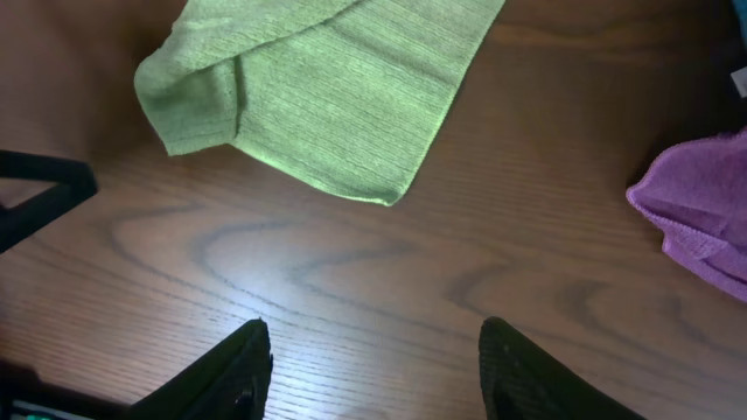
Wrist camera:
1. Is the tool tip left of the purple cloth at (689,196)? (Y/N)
Y
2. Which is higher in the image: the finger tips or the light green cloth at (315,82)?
the light green cloth at (315,82)
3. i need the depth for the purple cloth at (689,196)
10.8 in
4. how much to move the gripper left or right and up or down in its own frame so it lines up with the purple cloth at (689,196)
right by 9.2 in and down by 1.4 in
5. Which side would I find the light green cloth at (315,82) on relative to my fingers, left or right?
left
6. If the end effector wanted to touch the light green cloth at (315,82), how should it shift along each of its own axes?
left by 1.9 in, up by 1.4 in and forward by 10.7 in
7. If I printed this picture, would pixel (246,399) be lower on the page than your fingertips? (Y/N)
Y
